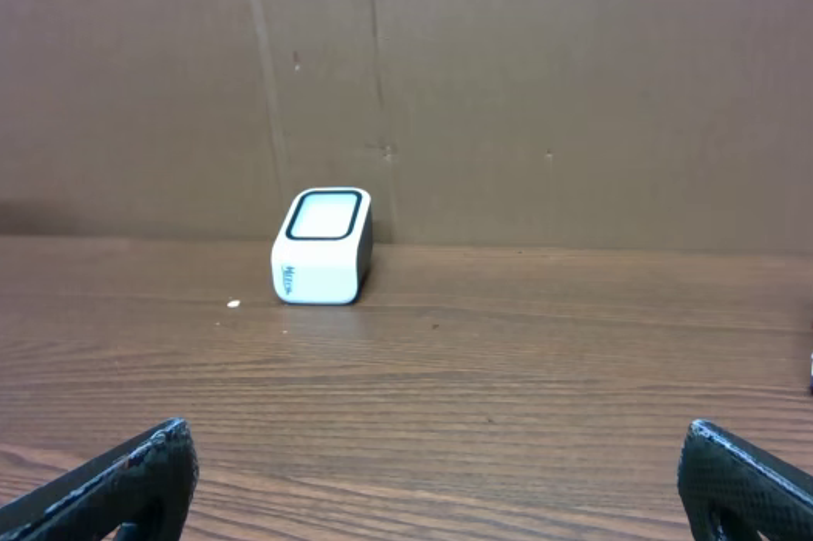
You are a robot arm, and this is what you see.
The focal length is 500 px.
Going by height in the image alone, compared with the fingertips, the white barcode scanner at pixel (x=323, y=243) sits higher.
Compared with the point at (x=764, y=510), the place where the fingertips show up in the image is higher.
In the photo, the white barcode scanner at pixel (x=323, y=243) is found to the left of the gripper.
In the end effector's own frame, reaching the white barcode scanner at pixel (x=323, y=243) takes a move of 4.6 inches to the left, 4.8 inches down and 15.8 inches forward.
